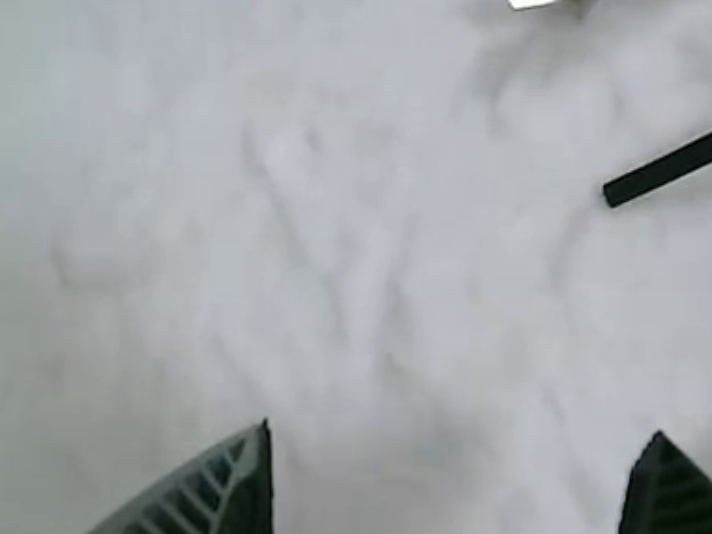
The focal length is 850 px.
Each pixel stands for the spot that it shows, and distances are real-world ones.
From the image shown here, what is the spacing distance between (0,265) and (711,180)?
0.14m

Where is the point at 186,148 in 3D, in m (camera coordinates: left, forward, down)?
(0.036, 0.181, -0.025)

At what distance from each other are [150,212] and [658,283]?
101mm

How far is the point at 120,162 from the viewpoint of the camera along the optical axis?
18.3cm

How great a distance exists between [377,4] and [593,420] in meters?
0.09

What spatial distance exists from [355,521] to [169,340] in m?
0.05

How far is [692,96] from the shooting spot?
0.16 m

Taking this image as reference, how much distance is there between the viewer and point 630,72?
165mm

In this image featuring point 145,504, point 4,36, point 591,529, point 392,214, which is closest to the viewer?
point 145,504

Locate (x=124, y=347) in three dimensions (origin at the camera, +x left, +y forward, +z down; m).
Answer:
(0.048, 0.173, 0.017)

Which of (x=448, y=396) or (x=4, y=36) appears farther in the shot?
(x=4, y=36)

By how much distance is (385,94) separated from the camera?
0.573 ft

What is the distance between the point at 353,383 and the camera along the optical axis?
0.16 meters

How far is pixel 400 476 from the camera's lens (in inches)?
6.13

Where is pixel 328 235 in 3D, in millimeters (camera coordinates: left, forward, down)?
(5, 170, -6)

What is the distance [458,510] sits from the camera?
15.2 centimetres

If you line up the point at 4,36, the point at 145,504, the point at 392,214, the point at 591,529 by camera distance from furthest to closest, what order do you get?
1. the point at 4,36
2. the point at 392,214
3. the point at 591,529
4. the point at 145,504

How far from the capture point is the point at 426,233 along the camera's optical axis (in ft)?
0.54

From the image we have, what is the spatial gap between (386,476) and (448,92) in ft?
0.25

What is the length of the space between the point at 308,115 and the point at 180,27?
0.125ft

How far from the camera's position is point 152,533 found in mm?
99

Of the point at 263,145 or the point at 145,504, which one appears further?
the point at 263,145
